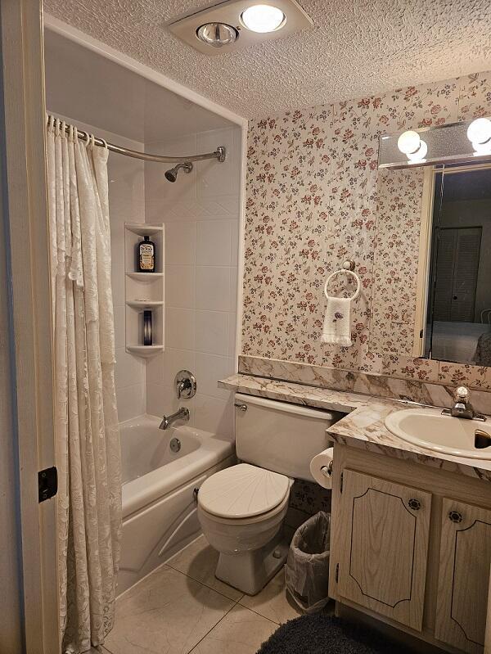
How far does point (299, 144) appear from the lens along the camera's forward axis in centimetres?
220

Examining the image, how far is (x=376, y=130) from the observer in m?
1.98

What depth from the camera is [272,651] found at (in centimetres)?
163

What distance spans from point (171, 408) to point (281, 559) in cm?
113

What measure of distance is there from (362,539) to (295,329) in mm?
1038

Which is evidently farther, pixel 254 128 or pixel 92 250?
pixel 254 128

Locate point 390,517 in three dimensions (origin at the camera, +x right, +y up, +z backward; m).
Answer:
(0.52, -0.68, -1.55)

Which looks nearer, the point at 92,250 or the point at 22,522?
the point at 22,522

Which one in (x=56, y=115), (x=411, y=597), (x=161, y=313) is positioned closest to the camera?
(x=411, y=597)

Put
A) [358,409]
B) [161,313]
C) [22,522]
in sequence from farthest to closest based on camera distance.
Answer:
[161,313], [358,409], [22,522]

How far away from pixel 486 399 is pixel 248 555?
122cm

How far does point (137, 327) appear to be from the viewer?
282 centimetres

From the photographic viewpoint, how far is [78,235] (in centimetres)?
154

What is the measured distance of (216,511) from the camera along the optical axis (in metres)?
1.78

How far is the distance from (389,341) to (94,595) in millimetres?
1588

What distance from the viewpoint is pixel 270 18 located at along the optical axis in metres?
1.39

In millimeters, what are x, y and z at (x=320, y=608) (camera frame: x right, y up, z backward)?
(312, -1175, -1817)

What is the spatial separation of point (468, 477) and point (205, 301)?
64.3 inches

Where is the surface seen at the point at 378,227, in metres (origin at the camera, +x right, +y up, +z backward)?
(0.61, 0.45, -1.98)

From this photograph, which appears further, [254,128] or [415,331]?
[254,128]

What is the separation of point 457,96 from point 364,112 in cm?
39

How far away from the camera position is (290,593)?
190 cm

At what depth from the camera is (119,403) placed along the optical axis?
2.77 meters
